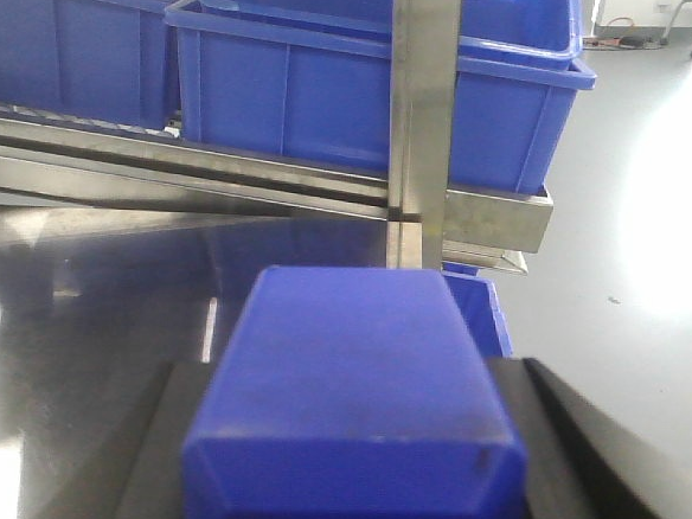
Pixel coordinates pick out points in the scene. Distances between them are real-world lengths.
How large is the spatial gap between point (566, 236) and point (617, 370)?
746 mm

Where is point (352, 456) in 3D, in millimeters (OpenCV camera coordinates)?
(1, 23, 69)

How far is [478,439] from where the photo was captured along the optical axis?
69 millimetres

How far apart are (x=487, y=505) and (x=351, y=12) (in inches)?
35.19

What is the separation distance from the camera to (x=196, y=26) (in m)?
0.646

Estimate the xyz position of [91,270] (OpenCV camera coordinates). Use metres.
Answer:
(-0.247, 0.011, 0.576)

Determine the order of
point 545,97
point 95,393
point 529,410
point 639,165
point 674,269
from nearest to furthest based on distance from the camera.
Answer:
point 529,410 < point 95,393 < point 545,97 < point 674,269 < point 639,165

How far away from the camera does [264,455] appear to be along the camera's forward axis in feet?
0.227

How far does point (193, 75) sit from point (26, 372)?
38.6 cm

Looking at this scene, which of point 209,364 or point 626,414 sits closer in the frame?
point 209,364

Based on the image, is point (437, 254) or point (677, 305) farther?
point (677, 305)

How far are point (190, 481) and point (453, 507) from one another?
3.0 cm

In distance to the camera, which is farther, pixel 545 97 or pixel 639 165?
pixel 639 165

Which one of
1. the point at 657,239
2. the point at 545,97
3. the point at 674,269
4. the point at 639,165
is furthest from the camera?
the point at 639,165

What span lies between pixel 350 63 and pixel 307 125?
0.299 feet

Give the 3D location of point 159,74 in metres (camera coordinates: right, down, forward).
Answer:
(-0.239, -0.238, 0.750)

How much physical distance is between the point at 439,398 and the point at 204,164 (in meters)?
0.678

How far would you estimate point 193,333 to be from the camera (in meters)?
0.493

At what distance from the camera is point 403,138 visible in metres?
0.629

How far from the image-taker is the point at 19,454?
386 mm

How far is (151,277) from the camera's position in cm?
56.7

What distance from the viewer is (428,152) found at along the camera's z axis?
629 mm

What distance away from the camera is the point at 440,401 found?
2.99 inches
